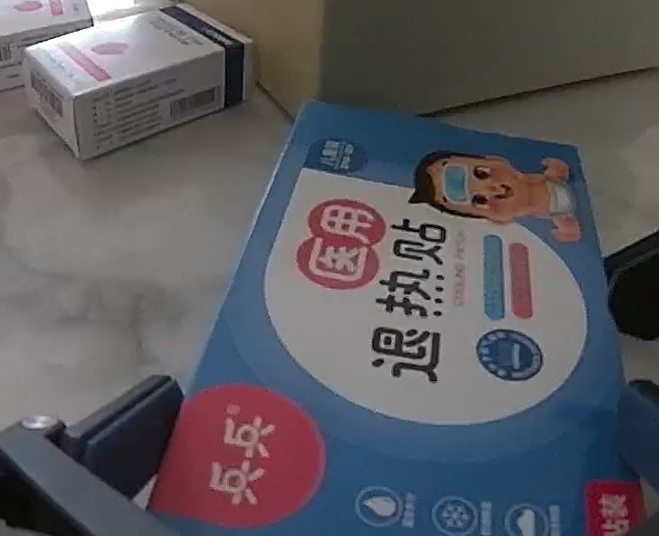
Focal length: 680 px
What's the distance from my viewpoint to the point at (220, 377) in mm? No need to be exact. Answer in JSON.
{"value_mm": 148}

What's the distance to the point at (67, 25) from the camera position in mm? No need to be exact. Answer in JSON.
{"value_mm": 286}

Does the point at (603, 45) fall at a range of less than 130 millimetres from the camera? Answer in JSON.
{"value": false}

